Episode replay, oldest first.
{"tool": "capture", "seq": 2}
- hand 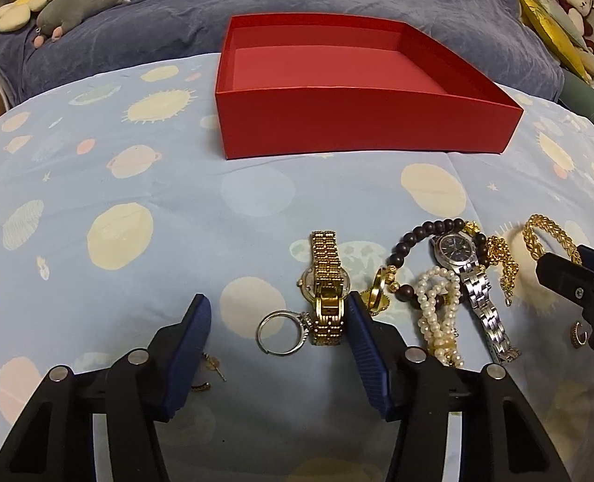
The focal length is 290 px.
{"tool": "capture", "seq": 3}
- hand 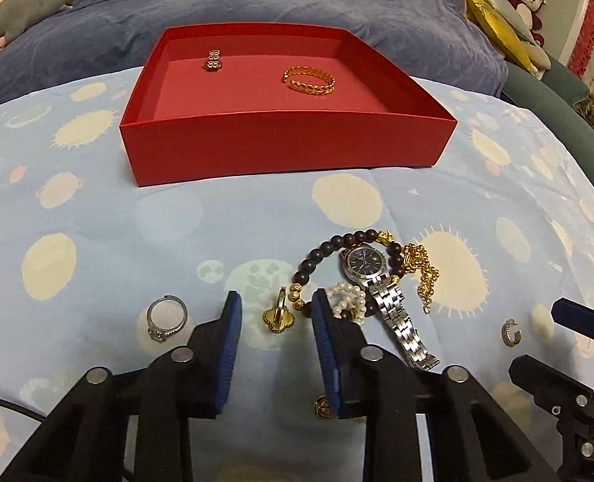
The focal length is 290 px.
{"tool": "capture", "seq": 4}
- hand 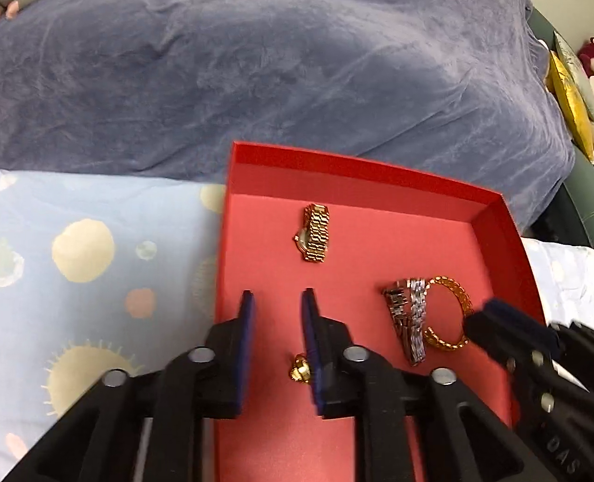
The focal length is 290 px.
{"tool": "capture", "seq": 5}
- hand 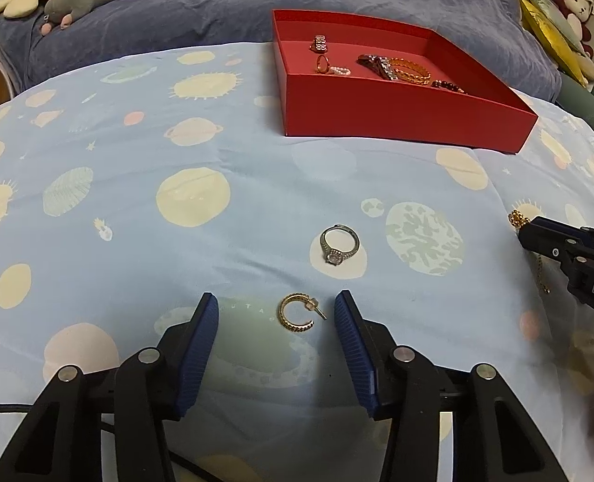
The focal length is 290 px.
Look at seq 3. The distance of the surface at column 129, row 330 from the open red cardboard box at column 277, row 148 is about 13 cm.
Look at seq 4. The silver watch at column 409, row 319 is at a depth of 17 cm.
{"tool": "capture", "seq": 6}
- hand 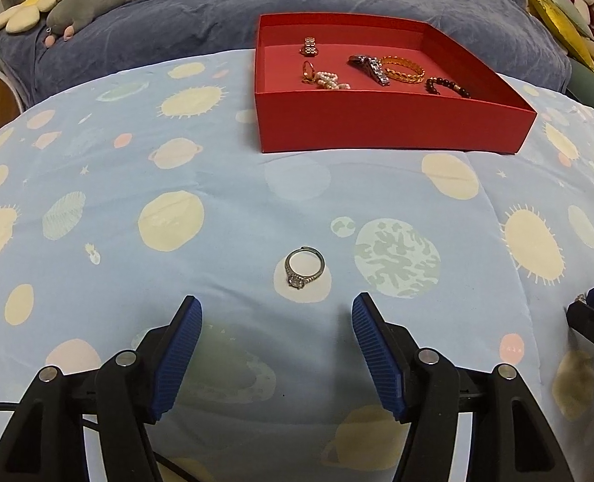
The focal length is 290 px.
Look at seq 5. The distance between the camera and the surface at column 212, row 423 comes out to 9 cm.
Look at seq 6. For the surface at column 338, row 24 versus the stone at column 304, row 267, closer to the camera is the stone at column 304, row 267.
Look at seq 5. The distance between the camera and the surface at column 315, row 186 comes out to 17 cm.
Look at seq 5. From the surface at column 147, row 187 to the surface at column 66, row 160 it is 10 cm.
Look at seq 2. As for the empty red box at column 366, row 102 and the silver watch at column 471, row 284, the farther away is the empty red box.
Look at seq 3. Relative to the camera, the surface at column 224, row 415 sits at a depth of 10 cm.
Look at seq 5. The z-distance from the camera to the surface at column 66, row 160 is 17 cm.
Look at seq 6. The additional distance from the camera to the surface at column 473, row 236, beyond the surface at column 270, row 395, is 5 cm.
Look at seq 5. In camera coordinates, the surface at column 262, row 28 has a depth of 62 cm.
